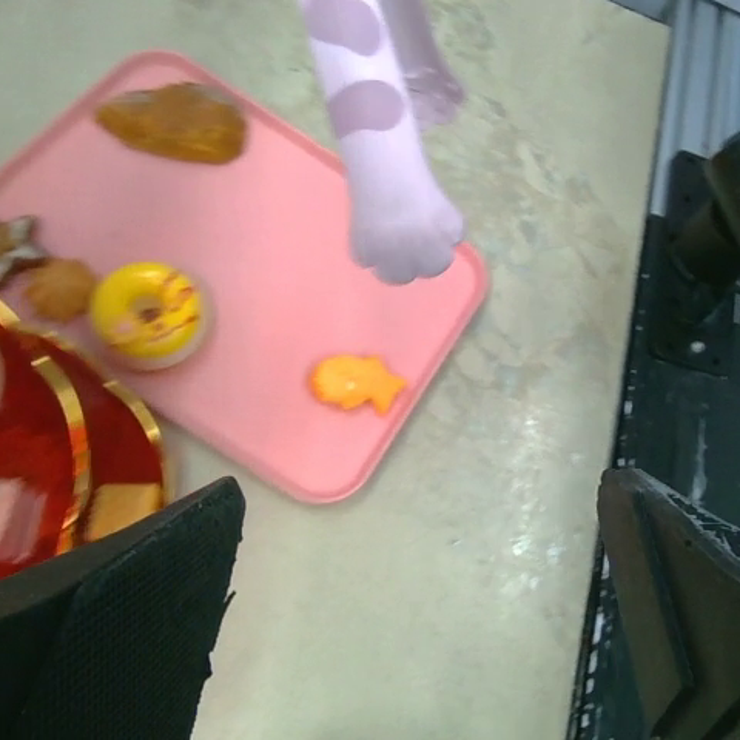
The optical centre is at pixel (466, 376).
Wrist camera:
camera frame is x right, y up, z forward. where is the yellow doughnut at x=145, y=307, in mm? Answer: [-195, 42, 401]
